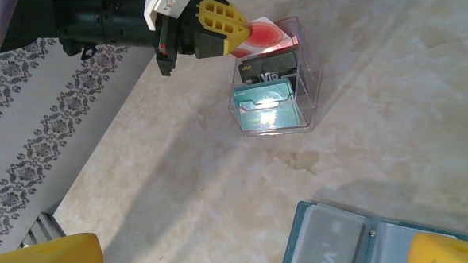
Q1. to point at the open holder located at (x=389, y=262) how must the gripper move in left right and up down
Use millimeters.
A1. Shift it 113 mm right and 137 mm down.

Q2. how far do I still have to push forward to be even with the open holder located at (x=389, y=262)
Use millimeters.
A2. Roughly 115 mm.

